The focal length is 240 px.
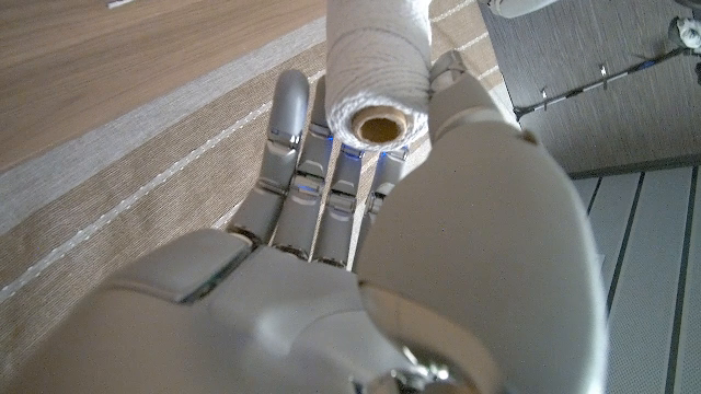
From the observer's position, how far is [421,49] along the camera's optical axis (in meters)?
0.099

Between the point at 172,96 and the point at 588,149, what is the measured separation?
2.290m

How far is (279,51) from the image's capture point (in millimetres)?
488

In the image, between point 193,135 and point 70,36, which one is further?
point 193,135

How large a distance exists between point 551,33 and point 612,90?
460 mm

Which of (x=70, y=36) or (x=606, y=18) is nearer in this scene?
(x=70, y=36)

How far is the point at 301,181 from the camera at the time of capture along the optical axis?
11.2cm

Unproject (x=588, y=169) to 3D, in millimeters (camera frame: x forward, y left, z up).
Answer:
(1712, -1712, 221)

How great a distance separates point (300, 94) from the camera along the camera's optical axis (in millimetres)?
110

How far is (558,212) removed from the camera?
0.167ft

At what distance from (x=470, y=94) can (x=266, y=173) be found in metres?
0.085

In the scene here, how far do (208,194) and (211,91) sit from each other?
0.538 ft

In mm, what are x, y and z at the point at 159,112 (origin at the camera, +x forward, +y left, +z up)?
(376, 289, 130)

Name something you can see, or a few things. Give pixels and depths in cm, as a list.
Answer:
- spool (378, 64): 9.3 cm

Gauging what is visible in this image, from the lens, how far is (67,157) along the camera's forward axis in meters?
0.324

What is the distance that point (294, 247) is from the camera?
101mm

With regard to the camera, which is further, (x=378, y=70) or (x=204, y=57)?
(x=204, y=57)

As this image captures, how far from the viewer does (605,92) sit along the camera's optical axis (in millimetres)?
1397
